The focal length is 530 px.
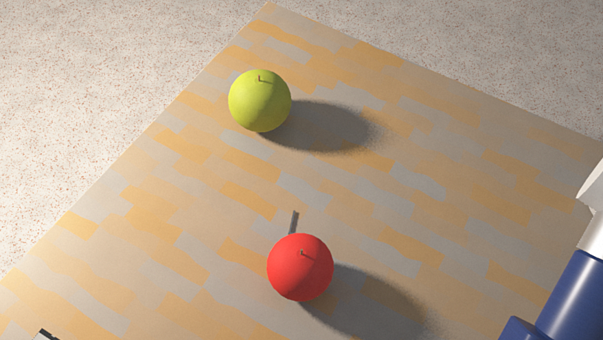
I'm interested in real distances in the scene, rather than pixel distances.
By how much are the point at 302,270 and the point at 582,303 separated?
0.843ft

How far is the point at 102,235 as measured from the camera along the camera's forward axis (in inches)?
24.94

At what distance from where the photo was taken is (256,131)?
70.5 cm

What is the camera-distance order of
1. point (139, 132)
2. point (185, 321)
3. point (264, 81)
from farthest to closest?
point (139, 132) → point (264, 81) → point (185, 321)

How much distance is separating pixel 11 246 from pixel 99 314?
0.86 m

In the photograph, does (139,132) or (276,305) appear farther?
(139,132)

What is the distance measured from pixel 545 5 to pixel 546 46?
209 millimetres

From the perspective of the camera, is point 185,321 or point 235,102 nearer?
point 185,321

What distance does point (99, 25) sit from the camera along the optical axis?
1.72m

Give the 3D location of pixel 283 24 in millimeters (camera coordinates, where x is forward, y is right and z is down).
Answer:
(846, -29, -233)

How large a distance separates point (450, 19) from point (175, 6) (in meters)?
0.93

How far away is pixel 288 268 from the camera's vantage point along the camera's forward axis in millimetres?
551

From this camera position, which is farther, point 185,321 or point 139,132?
point 139,132

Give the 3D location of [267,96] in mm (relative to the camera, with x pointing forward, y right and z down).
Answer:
(668, -43, -92)

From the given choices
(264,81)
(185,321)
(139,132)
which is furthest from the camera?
(139,132)

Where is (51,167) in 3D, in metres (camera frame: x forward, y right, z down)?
(1.416, -0.670, -0.006)

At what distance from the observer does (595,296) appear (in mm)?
413

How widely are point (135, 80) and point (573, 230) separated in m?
1.31

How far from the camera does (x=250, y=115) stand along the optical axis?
26.50 inches

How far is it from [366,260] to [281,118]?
212 mm

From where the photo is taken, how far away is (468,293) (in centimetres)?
61.1

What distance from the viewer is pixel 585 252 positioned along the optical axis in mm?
432

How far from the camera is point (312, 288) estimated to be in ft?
1.82
